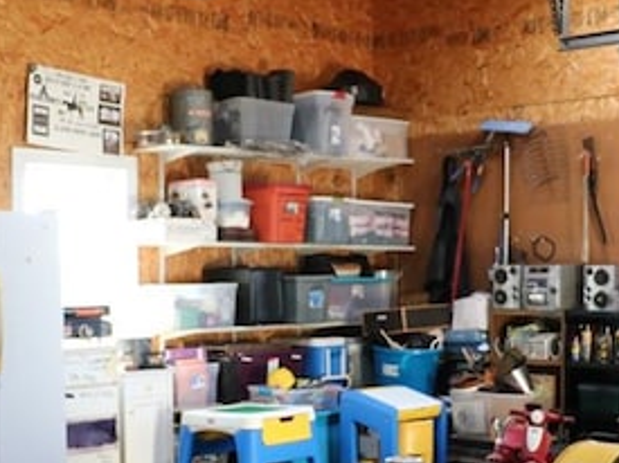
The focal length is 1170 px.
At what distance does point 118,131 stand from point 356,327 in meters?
2.61

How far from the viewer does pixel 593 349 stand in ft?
27.6

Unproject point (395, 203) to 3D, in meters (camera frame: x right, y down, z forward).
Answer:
(0.71, -0.23, 9.77)

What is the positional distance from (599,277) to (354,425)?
2.07 m

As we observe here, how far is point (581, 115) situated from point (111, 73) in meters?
3.51

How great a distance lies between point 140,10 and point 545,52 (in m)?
3.12

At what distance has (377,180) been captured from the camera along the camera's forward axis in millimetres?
10101

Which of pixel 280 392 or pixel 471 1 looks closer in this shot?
pixel 280 392

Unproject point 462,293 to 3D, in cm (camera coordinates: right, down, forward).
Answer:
(125, 51, 957)

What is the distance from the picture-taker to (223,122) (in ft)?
28.4

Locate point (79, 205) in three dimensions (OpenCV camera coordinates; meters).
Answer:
(-1.57, -0.18, 8.03)

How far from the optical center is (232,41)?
9124mm

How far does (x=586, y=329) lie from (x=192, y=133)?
10.4 feet

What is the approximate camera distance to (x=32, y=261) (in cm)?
693

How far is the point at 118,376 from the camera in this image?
7.65m

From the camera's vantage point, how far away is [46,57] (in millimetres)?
7875

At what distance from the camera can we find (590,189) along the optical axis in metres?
8.83

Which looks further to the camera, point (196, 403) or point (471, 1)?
point (471, 1)

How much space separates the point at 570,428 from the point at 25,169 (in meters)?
4.26

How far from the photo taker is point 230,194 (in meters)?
8.55
